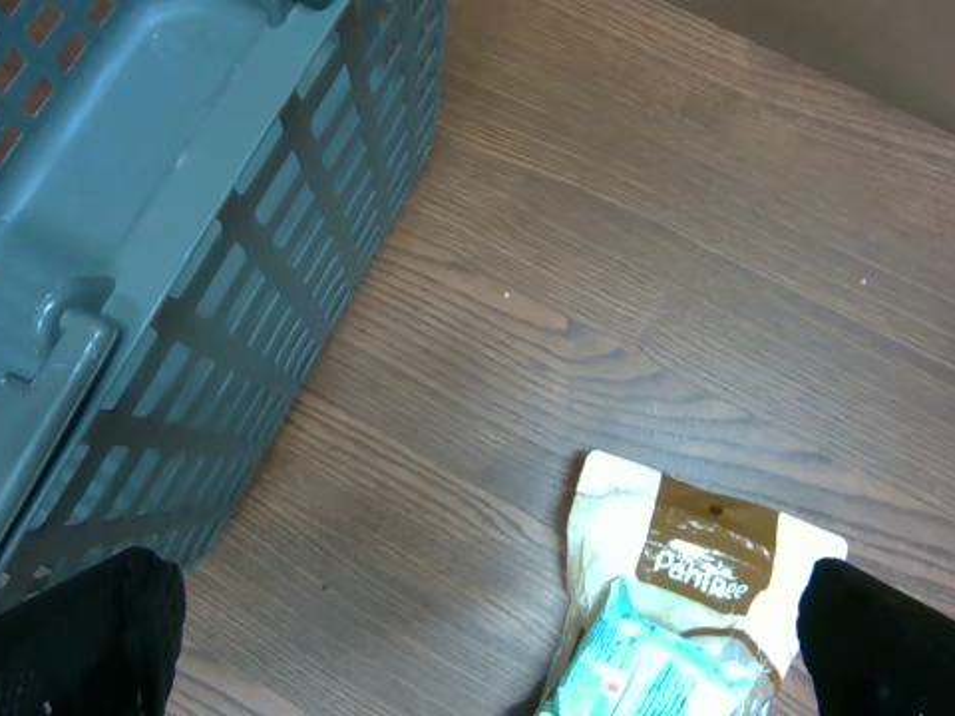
After going 20 cm forward, am I still short of the grey plastic lattice basket at <134, 166>? Answer in JSON. -> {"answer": true}
Left/right offset of the grey plastic lattice basket at <134, 166> with respect to the end effector in centimeters? Answer in JSON. Positive means right. -> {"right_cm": -22.8}
